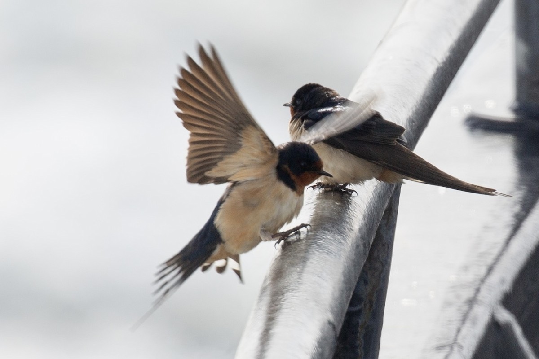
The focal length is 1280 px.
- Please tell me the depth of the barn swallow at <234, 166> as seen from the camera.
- ~742 mm
